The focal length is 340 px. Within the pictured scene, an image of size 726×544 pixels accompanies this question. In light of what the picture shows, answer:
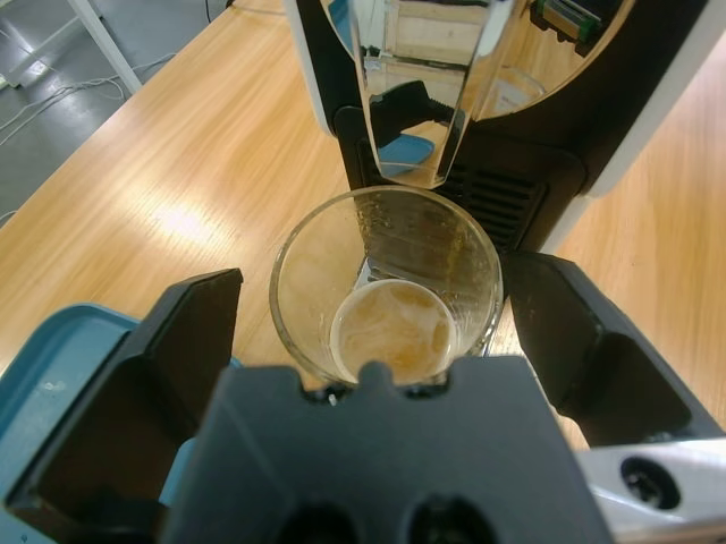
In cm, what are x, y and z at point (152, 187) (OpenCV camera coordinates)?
(-18.4, -9.0, 28.4)

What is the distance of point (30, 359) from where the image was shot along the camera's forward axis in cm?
21.8

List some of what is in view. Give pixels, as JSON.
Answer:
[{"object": "clear glass", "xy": [386, 285]}]

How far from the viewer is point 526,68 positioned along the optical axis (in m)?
0.073

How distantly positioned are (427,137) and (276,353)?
17.0cm

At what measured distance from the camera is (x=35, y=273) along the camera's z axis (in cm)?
25.6

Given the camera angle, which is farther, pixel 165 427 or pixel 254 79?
pixel 254 79

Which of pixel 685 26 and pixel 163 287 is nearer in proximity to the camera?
pixel 685 26

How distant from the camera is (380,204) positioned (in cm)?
12.0

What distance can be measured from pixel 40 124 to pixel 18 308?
2.117 m

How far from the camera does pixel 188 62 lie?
0.360m

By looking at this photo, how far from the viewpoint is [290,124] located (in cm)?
30.1

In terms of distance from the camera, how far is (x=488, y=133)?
0.327 ft

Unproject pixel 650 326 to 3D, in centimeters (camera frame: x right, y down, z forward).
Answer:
(16.4, 1.9, 19.5)

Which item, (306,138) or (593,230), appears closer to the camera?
(593,230)

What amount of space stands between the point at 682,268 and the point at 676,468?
8.94 inches

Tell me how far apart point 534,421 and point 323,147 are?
11.10 inches

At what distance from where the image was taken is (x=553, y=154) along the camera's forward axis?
0.320ft
